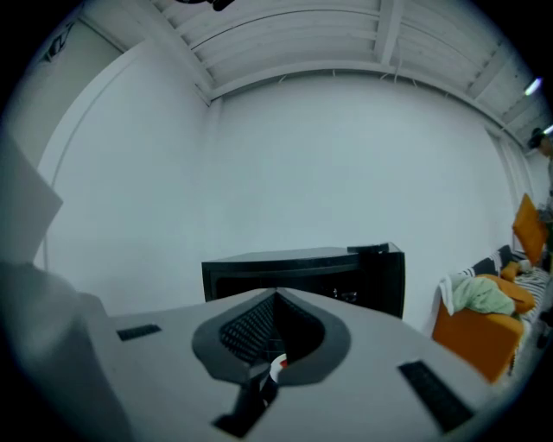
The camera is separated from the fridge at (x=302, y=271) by 0.24 m.
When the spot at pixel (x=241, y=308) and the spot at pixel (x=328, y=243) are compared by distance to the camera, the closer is the spot at pixel (x=241, y=308).
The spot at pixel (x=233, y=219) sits 0.93 m from the camera.
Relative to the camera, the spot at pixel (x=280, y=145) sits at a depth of 0.92 m.
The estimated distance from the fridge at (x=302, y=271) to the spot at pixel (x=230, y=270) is 0.15 m.
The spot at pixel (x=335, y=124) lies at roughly 0.85 m from the camera.
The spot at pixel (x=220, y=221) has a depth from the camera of 0.94 m.
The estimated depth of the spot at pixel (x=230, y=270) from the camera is 0.26 m.
